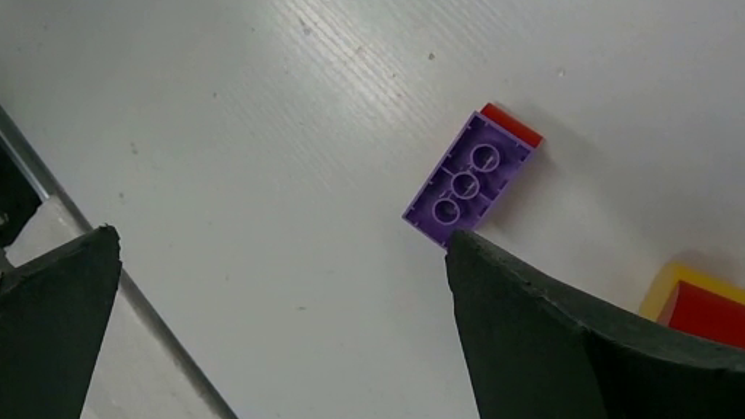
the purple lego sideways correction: right by 9 cm
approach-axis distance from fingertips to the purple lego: 9 cm
